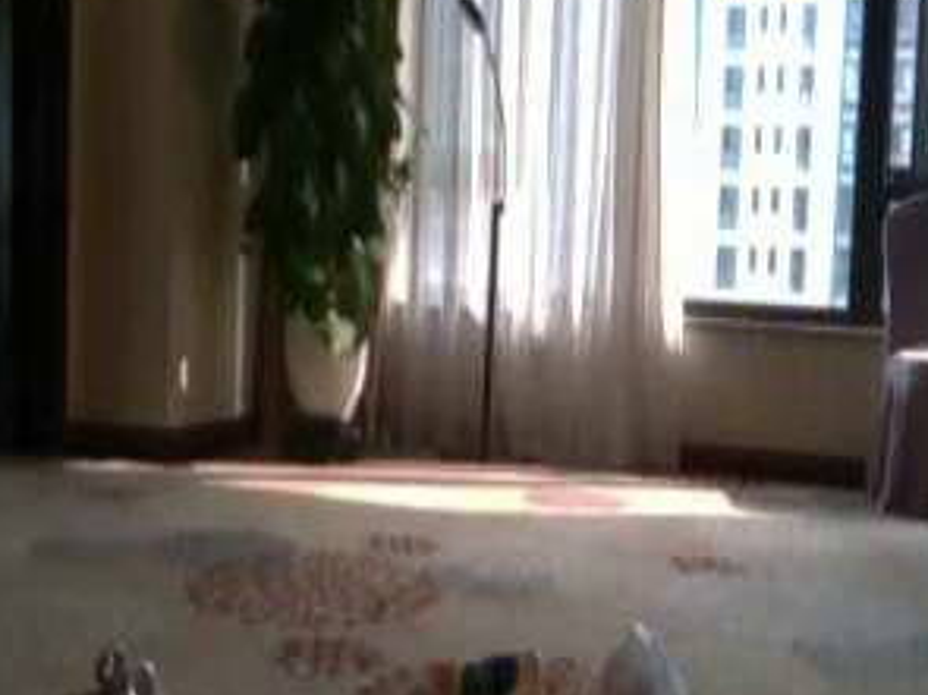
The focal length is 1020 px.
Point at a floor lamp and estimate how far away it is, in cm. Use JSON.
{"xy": [470, 11], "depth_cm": 404.9}
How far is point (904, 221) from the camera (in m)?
3.90
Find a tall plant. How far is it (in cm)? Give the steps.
Location: (316, 105)
Edges: (233, 136), (402, 112)
Span in pixels = √((402 − 233)² + (136 − 112)²) = 171 px
True span ≈ 61.8 cm
Distance = focal length × true span ÷ span in pixels = 1020 × 61.8 ÷ 171 = 368.6 cm
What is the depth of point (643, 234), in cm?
412.8
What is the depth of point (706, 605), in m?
2.27
